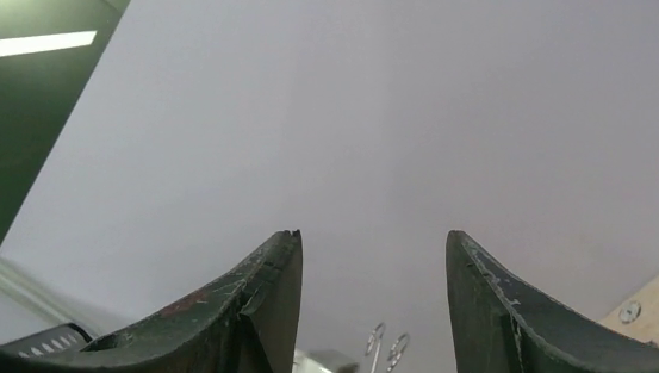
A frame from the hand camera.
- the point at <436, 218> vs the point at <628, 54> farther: point at <436, 218>
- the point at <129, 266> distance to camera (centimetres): 105.1
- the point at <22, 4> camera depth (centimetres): 230.9
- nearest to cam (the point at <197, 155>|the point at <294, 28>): point at <294, 28>
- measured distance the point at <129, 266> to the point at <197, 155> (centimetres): 29.6
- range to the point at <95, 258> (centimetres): 106.3
